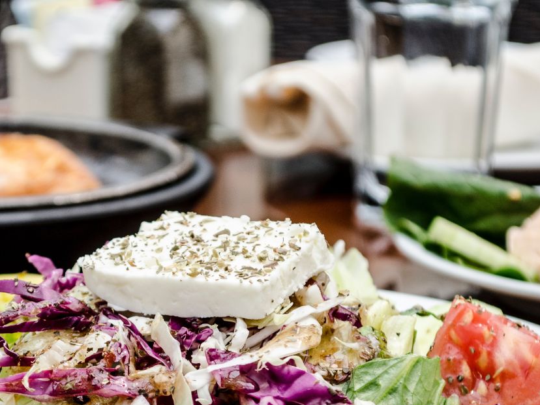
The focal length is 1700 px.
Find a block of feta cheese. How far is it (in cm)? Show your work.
Pixel: (207, 266)
Edge pixels: (85, 274), (332, 256)
Apparent size = sqrt((332 - 85)^2 + (274 - 256)^2) = 248 px
Actual size: about 7.6 cm
Distance = focal length * actual size / apparent size = 1700 * 7.6 / 248 = 52.1 cm
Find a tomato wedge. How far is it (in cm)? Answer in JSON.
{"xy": [506, 362], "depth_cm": 53.2}
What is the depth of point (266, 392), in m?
0.484
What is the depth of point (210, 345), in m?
0.507
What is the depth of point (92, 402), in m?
0.496
